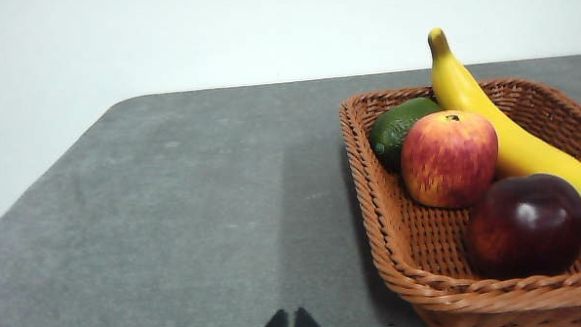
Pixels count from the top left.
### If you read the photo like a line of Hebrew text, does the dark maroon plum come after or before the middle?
Before.

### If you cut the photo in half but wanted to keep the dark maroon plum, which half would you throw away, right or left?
Left.

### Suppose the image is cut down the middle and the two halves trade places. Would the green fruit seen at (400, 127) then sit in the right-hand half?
No.

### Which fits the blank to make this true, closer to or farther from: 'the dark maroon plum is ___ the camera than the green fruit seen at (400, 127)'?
Closer to.

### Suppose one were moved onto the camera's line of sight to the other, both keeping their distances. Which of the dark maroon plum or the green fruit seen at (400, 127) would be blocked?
The green fruit.

